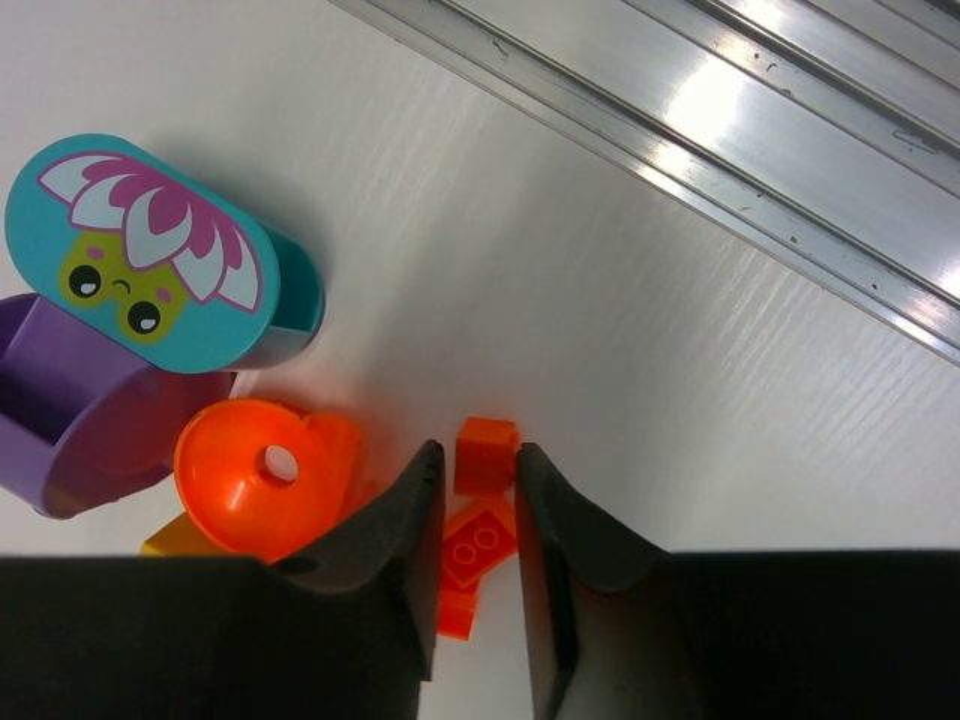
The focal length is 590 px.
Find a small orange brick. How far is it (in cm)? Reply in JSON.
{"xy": [488, 455], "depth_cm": 14.0}
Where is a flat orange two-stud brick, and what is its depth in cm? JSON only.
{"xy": [477, 548], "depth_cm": 15.8}
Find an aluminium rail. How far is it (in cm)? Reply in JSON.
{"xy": [720, 122], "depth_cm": 14.7}
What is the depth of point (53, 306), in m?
0.122
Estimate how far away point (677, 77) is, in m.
0.146
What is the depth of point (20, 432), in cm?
11.0
